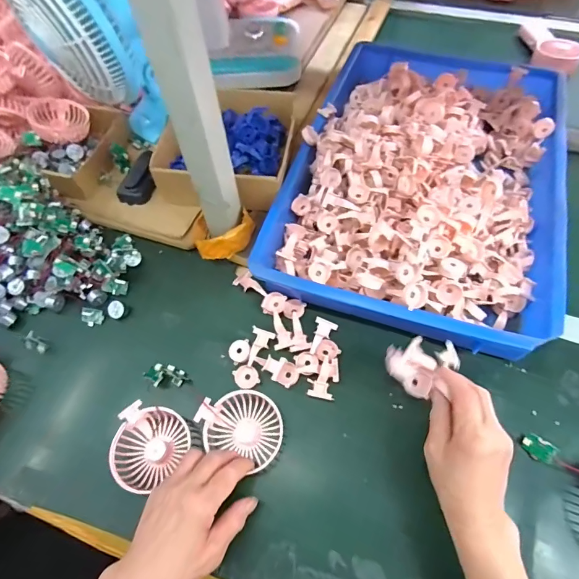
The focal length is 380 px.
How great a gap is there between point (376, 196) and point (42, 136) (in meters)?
0.54

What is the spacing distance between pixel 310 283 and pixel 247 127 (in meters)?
0.29

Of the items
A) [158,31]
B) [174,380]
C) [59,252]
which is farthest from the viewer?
[59,252]

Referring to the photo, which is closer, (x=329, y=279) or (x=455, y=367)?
(x=455, y=367)

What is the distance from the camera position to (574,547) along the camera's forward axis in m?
0.40

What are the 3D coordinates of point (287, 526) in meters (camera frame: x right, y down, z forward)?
(-0.002, 0.260, 0.420)

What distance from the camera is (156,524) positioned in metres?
0.34

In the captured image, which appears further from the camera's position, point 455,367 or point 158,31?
point 455,367

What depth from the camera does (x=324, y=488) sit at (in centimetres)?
43.5

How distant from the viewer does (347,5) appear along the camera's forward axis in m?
0.89

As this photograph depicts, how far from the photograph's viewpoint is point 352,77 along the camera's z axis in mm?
675

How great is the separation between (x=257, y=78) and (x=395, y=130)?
295 millimetres

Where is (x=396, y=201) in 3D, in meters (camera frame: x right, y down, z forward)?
(0.148, -0.122, 0.532)

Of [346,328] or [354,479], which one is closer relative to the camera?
[354,479]

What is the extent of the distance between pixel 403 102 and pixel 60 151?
0.56m

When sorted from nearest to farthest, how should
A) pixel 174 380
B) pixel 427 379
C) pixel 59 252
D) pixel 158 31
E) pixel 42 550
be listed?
pixel 158 31
pixel 427 379
pixel 174 380
pixel 59 252
pixel 42 550

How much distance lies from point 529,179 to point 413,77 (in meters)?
0.25

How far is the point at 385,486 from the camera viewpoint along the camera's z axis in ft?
1.40

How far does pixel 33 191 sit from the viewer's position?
53.6 centimetres

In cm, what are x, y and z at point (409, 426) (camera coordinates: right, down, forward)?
(14.0, 16.0, 44.8)

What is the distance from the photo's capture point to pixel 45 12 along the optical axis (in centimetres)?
44.3

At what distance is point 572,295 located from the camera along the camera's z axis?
2.12 metres

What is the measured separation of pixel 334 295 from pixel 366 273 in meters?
0.06
